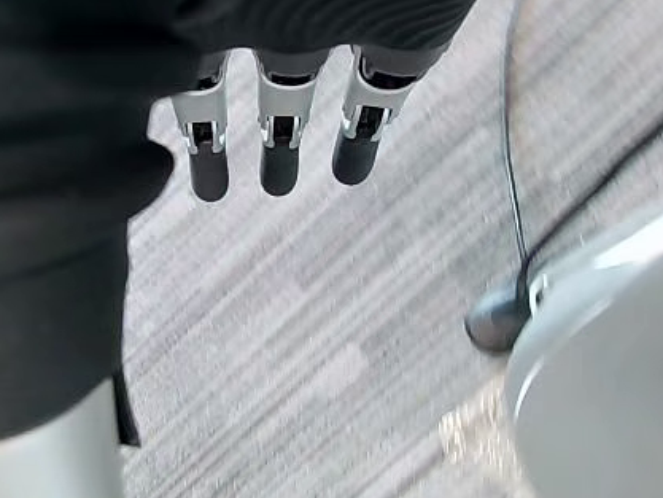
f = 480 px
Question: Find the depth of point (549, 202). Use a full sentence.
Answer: Measured from the camera, point (549, 202) is 21.2 inches away.

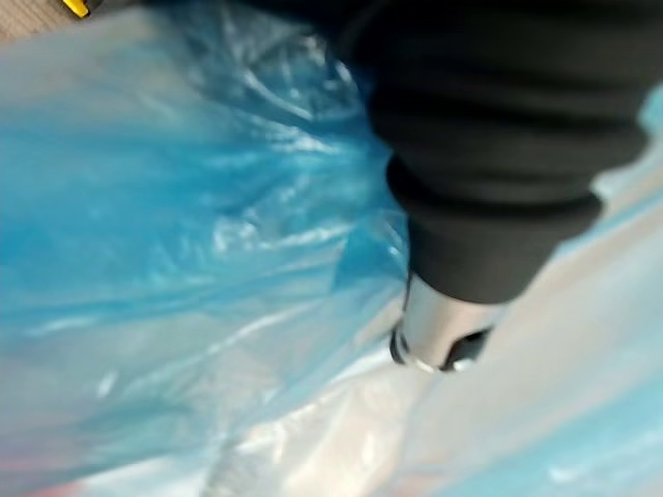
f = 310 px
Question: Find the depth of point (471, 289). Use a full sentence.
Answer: Measured from the camera, point (471, 289) is 8.5 inches away.

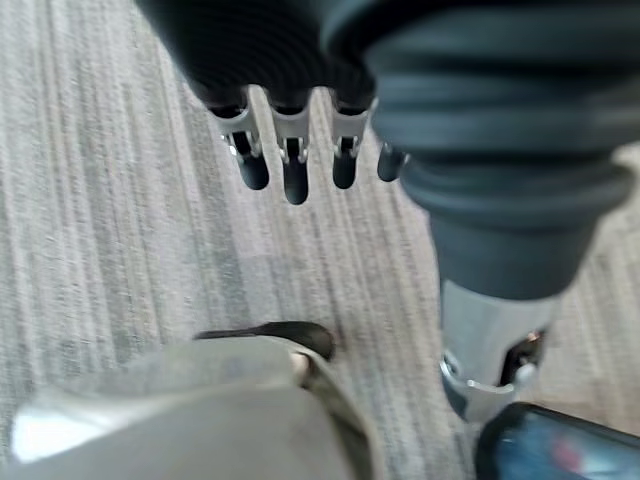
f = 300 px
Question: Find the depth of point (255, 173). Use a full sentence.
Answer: Measured from the camera, point (255, 173) is 7.1 inches away.

